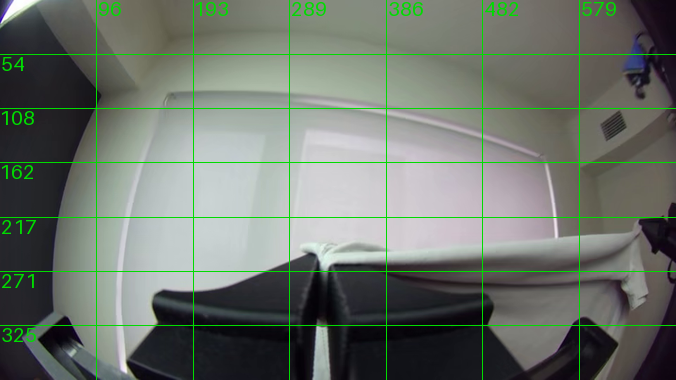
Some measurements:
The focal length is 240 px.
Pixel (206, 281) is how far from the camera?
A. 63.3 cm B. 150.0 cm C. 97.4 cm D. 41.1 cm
A
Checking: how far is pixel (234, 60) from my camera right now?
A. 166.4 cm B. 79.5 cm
B
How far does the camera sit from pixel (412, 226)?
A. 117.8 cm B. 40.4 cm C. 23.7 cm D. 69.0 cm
D
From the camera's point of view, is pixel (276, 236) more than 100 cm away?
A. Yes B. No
B
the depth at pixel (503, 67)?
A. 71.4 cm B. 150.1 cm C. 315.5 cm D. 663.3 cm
A
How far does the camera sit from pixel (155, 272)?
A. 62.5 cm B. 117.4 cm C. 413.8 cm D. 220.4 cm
A
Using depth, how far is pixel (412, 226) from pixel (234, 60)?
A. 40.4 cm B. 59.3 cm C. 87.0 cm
C
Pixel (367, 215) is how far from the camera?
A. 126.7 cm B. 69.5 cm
B
